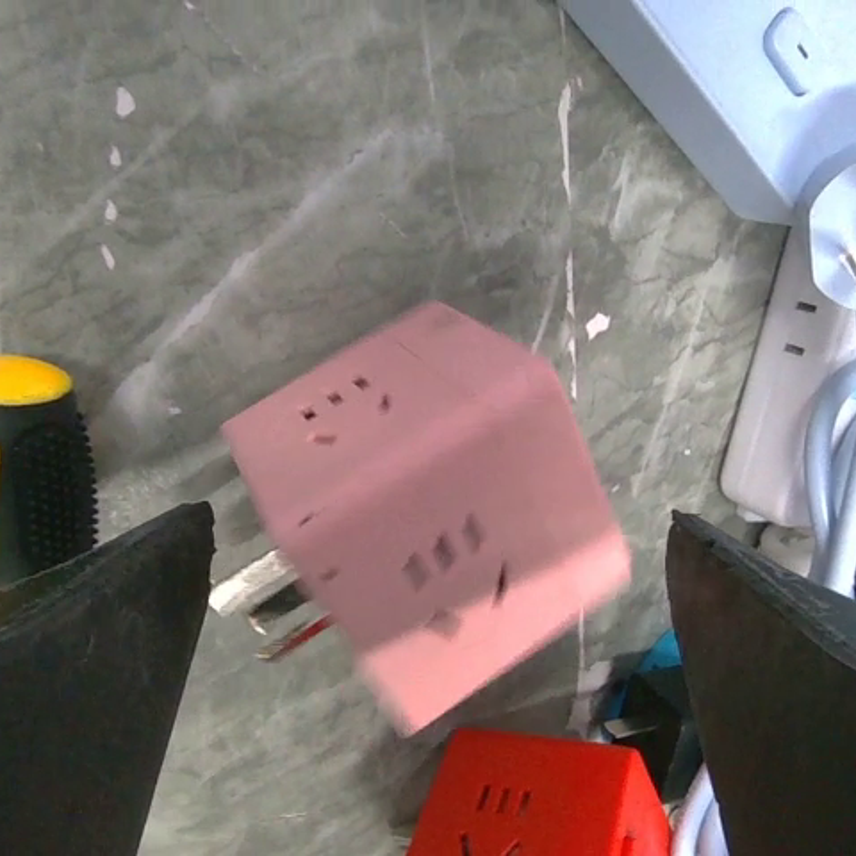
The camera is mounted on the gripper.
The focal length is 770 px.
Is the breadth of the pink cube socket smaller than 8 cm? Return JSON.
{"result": true}
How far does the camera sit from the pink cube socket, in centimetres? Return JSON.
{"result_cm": 13.3}
